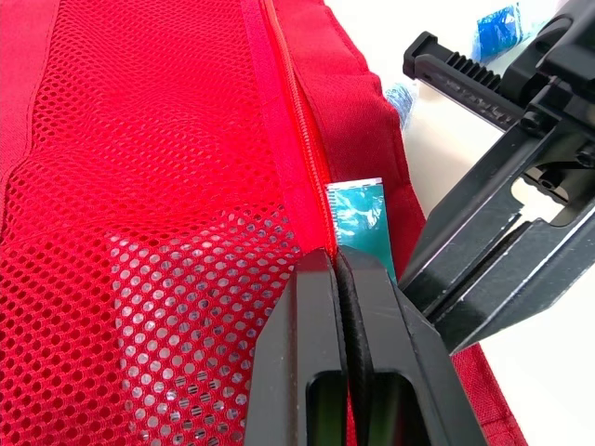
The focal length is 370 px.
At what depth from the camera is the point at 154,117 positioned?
0.482 ft

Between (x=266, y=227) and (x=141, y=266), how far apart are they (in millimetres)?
40

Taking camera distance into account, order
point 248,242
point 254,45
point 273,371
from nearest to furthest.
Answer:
point 273,371
point 248,242
point 254,45

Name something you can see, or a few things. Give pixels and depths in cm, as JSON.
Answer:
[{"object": "teal packet", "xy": [358, 218], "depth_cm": 10.8}]

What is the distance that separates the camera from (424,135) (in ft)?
0.536

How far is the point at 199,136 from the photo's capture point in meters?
0.138

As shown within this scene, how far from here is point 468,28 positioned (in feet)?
0.659

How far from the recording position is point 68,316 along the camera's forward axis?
109 mm

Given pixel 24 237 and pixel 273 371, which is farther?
pixel 24 237

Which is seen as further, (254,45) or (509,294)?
(254,45)

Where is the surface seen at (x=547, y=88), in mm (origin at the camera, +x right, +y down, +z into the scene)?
(61, -34, 89)

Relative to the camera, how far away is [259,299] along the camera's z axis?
0.354 feet

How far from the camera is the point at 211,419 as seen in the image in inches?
3.75

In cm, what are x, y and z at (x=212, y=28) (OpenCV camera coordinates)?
(-4.1, -9.4, 17.2)

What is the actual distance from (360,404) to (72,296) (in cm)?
9.5

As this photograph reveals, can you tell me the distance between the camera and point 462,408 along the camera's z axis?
5.5cm

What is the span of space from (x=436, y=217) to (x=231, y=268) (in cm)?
6.0

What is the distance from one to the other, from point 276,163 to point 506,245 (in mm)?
75
